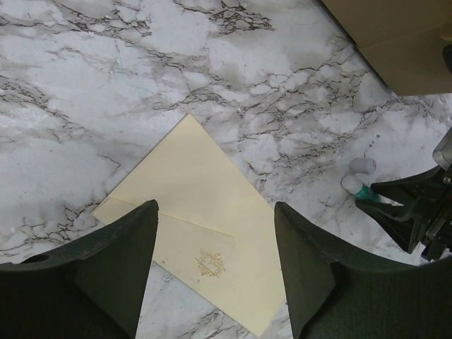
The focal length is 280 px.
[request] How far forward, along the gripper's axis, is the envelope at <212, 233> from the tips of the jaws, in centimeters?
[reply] That'd be 4 centimeters.
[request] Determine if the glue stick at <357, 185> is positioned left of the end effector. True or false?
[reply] False
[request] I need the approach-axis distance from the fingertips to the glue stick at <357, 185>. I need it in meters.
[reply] About 0.12 meters, forward only.
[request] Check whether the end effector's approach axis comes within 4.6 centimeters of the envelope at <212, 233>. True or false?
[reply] False
